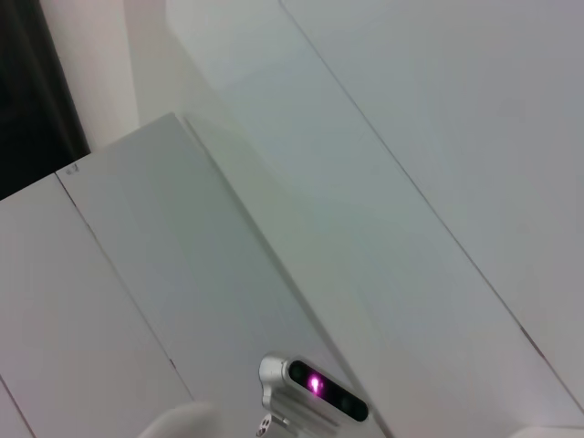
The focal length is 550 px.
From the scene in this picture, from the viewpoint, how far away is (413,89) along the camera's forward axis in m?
0.649

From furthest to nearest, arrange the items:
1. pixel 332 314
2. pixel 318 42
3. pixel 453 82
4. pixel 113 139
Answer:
pixel 113 139 → pixel 332 314 → pixel 318 42 → pixel 453 82

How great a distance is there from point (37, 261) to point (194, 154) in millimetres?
493

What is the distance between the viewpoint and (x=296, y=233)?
4.119 feet

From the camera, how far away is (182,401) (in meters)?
1.406

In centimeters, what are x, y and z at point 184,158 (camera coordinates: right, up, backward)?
(-31.7, 17.5, -154.1)

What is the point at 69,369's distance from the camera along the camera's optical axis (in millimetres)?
1396

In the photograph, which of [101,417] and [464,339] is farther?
[101,417]

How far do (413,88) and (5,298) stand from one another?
1.217m

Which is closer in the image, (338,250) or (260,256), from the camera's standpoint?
(338,250)

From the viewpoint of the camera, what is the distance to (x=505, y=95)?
1.789 ft

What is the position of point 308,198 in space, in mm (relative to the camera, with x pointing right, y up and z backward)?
(20, 42, -1036)

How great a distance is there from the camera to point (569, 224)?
561 millimetres

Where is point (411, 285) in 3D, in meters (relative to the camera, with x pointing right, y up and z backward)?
(0.181, -0.103, -0.888)

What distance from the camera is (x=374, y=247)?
0.924 meters

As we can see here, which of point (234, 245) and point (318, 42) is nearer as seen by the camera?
point (318, 42)

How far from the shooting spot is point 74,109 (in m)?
2.803

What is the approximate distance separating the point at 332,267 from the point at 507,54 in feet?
2.247

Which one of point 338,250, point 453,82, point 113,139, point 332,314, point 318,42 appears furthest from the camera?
point 113,139

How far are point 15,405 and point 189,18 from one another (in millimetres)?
1012

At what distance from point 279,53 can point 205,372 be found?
35.04 inches

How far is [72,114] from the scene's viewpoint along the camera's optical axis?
283.3cm

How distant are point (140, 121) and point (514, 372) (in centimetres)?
150.4
